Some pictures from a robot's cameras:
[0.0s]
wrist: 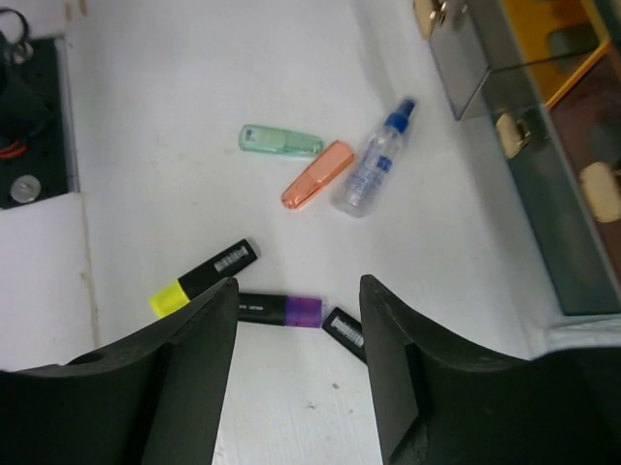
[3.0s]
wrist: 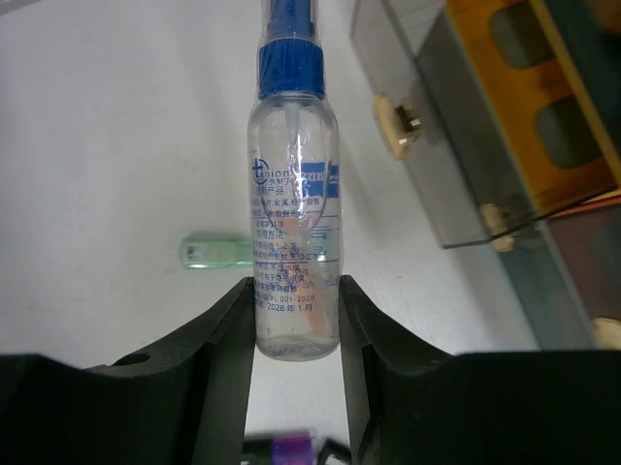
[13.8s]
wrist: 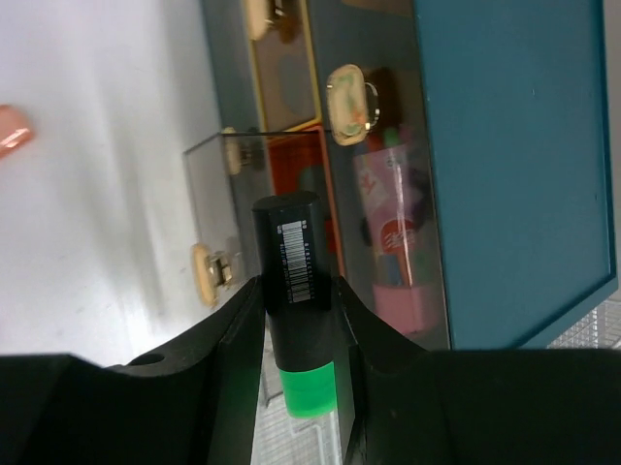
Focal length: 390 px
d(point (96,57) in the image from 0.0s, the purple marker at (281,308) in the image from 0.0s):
36.0 centimetres
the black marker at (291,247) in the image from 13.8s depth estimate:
12.9 centimetres
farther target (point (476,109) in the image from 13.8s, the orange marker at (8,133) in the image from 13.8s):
the orange marker at (8,133) in the image from 13.8s
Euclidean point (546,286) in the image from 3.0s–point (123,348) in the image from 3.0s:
33.5 centimetres
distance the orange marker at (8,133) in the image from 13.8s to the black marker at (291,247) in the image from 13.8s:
24.8 centimetres
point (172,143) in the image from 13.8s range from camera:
33.3 centimetres
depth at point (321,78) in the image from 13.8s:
22.9 centimetres
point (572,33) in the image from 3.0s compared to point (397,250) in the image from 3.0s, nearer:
point (572,33) in the image from 3.0s
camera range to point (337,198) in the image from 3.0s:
13.6 centimetres
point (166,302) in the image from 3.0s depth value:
32.3 centimetres
